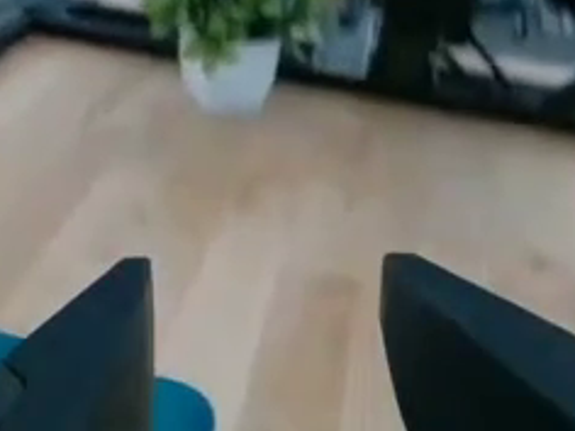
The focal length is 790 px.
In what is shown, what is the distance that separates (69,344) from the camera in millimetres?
77

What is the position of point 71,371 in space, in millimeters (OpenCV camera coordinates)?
(-20, 14, 72)

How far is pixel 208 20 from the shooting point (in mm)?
587

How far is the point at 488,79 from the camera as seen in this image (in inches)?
29.50

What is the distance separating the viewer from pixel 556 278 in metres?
0.530

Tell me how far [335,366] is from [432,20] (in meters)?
0.389

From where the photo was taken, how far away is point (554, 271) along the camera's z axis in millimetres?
537

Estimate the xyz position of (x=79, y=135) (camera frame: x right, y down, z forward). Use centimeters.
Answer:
(-16.0, -6.1, 58.9)

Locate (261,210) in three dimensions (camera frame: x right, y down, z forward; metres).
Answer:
(-0.019, -0.004, 0.540)

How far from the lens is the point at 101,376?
0.072m

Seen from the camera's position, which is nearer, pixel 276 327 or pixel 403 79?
pixel 276 327

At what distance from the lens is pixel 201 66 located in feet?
1.997

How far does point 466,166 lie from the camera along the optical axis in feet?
2.105

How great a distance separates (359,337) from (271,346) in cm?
5.2

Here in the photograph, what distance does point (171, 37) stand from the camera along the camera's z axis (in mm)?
722

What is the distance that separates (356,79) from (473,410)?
25.80 inches

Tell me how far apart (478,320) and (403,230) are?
1.525ft

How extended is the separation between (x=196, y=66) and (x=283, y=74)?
136 millimetres

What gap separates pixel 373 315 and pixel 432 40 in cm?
33.3
